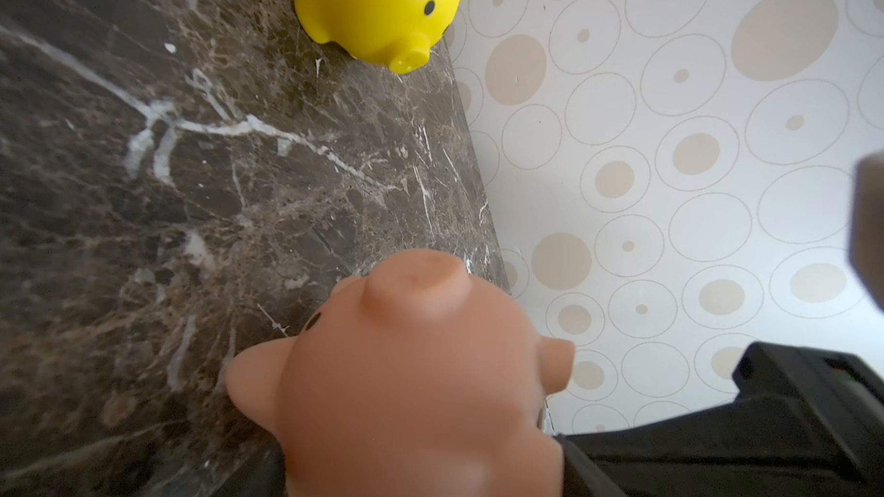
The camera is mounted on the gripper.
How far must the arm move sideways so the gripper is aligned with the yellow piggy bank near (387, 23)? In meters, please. Left 0.015m.
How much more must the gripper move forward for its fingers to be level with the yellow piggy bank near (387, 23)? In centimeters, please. 17.3cm.
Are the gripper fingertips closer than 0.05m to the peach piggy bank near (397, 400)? Yes.
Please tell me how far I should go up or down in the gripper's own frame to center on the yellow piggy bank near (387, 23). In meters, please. Up 0.125m.
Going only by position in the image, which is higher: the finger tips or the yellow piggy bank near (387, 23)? The yellow piggy bank near (387, 23).
